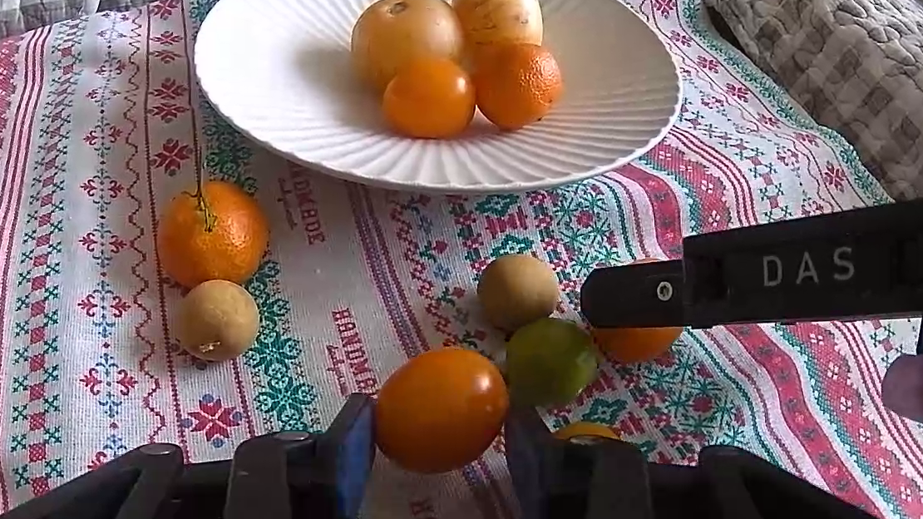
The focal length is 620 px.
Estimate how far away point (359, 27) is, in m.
0.26
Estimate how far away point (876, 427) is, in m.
0.19
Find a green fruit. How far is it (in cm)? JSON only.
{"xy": [551, 362], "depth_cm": 17.9}
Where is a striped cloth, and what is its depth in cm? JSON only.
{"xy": [1, 281], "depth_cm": 18.7}
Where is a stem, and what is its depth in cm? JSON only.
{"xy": [213, 233], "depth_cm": 18.7}
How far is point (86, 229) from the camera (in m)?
0.20
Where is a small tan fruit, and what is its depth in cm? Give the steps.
Position in the image: (217, 320)
Edge pixels: (207, 280), (227, 359)
Size in pixels = sqrt((227 - 207)^2 + (359 - 280)^2) = 81 px
True size: about 2.5 cm
Distance from the camera = focal length * true size / size in pixels = 620 * 2.5 / 81 = 19.1 cm
